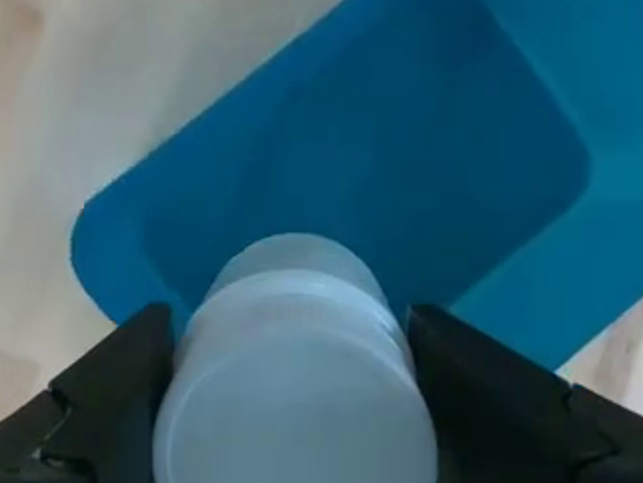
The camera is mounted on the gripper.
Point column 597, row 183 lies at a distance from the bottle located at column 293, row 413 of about 228 millimeters.
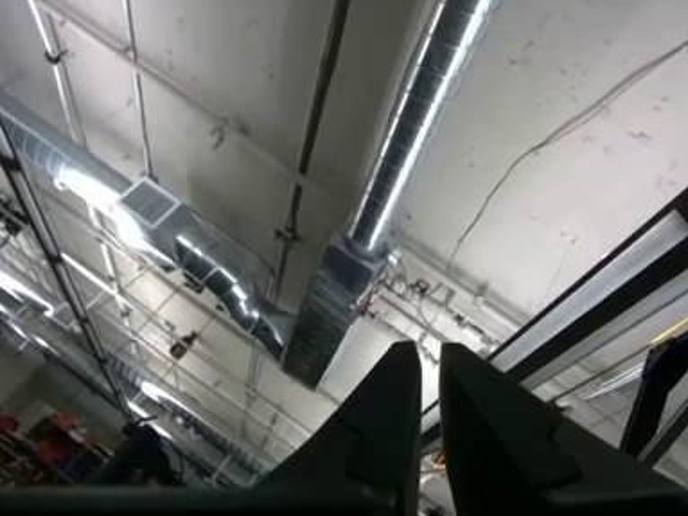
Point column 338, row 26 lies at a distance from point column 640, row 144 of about 1290 millimeters.
